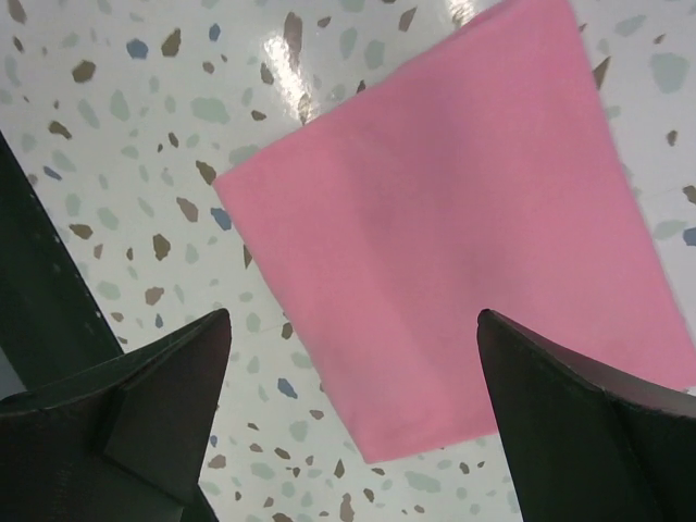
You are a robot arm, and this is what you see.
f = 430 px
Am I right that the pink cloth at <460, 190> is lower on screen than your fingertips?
no
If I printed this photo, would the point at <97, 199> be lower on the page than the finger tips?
no
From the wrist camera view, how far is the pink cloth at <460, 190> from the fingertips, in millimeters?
141 mm
